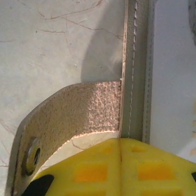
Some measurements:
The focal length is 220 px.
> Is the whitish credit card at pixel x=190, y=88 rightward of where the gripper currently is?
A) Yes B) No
A) Yes
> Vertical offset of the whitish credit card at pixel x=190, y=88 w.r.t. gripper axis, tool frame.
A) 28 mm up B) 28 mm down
A) 28 mm up
